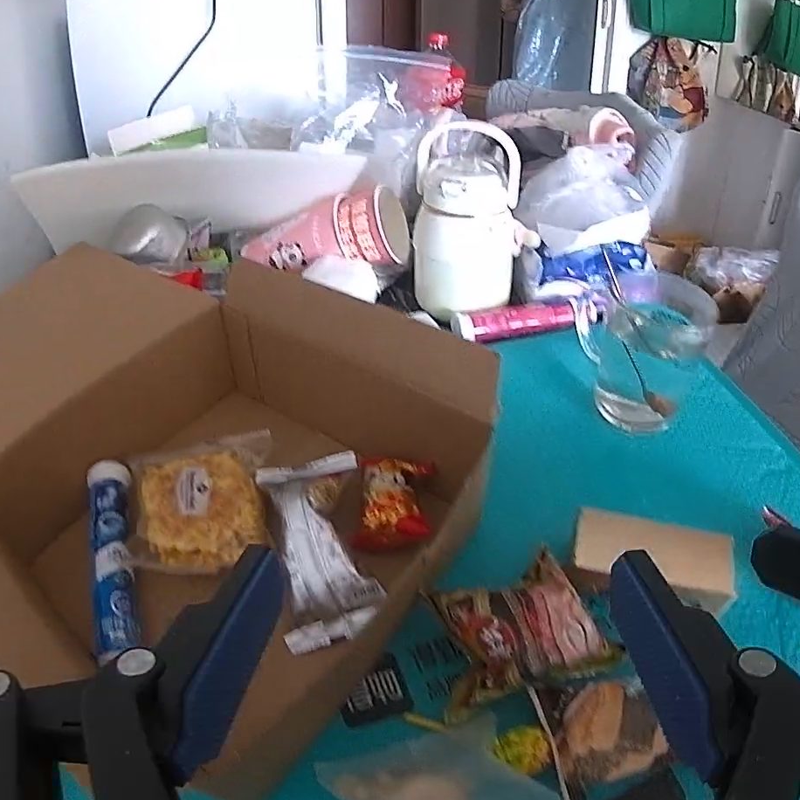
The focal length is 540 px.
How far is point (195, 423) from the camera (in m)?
0.393
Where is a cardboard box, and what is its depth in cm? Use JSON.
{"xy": [96, 360], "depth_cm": 31.1}
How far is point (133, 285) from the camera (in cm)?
38.5
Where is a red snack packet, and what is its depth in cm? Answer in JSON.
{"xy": [392, 521], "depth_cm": 30.8}
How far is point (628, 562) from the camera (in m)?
0.105
